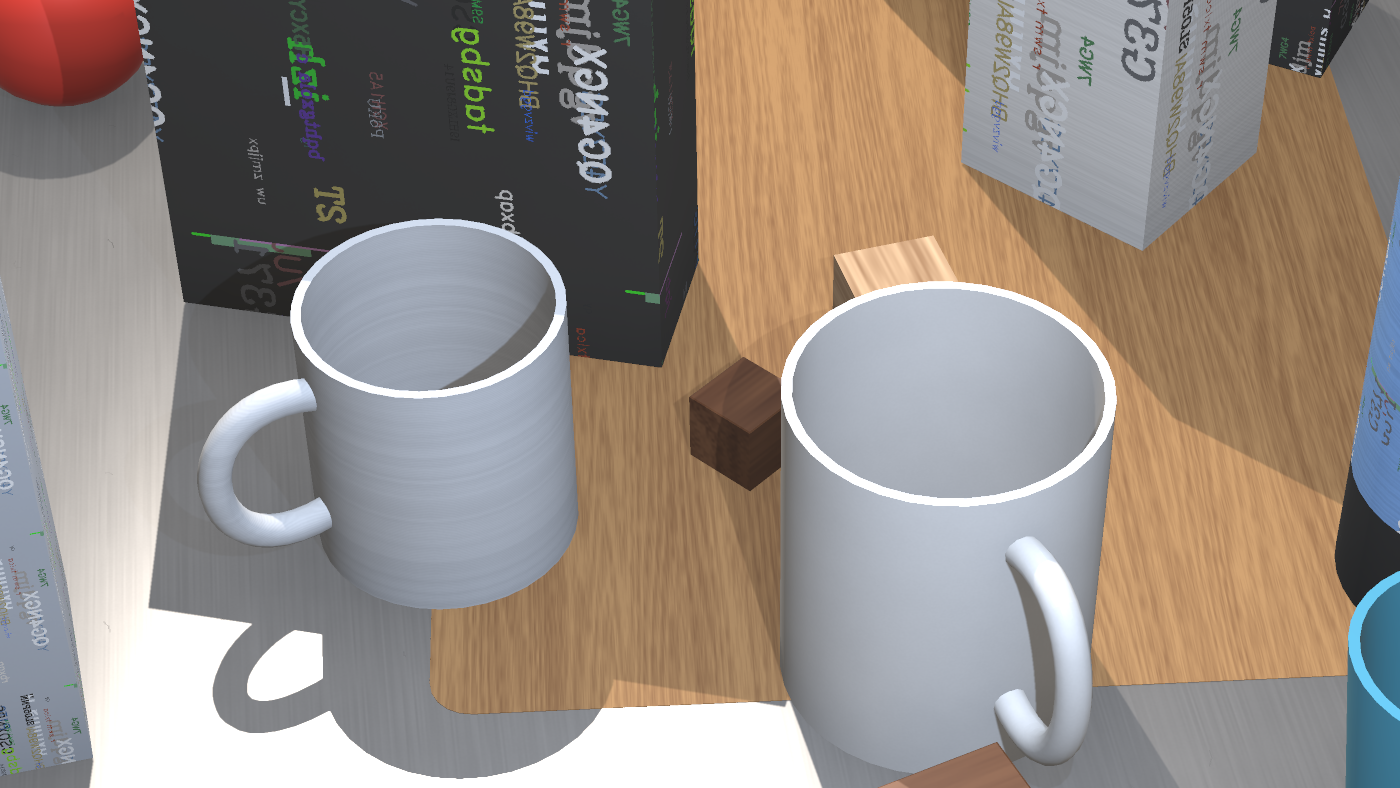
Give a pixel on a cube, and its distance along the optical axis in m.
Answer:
(738,423), 0.945 m

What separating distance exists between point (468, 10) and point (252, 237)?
128 mm

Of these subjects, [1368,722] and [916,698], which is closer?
[1368,722]

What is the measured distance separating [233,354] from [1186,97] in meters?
0.323

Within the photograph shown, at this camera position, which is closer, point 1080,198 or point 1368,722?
point 1368,722

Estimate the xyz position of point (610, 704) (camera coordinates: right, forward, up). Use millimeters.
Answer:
(-26, 895, -90)

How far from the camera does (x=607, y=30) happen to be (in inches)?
36.04

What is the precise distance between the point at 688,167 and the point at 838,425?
0.478ft

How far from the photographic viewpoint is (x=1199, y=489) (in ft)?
3.141

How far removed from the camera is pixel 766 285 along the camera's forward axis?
3.387 ft

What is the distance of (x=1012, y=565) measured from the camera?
814 millimetres

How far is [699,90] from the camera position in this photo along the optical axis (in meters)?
1.113

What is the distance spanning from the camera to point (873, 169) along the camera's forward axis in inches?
42.43

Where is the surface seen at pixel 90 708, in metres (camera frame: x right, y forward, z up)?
(-0.176, 0.897, -0.091)

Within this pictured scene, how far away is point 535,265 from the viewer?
2.998ft

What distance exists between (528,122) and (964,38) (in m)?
0.245

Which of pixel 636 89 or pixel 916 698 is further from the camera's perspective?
pixel 636 89

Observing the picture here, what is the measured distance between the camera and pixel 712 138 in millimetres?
1092
